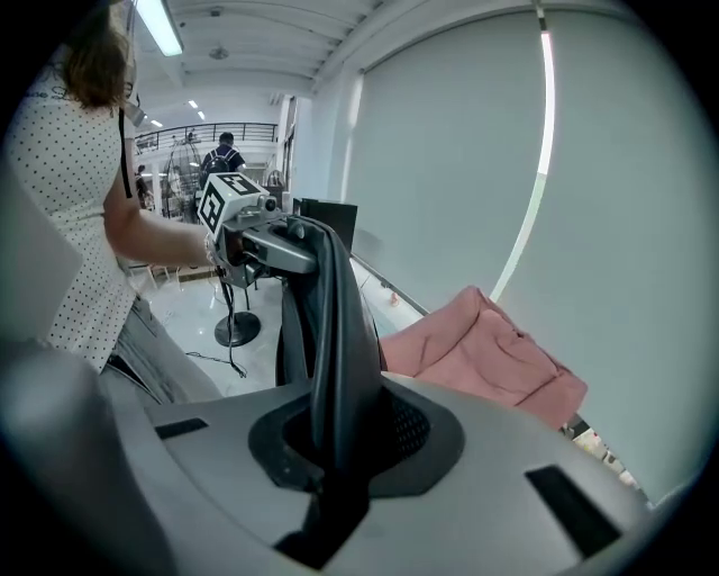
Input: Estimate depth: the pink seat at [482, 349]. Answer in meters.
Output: approximately 0.543 meters
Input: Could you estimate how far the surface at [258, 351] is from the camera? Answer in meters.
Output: approximately 1.126 meters
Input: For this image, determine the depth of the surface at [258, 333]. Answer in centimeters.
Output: approximately 126.2 centimeters
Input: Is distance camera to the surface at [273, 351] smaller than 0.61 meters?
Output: no
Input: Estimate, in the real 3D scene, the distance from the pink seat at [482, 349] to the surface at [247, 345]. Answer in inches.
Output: approximately 58.6 inches
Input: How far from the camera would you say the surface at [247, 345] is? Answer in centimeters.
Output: approximately 114.3 centimeters
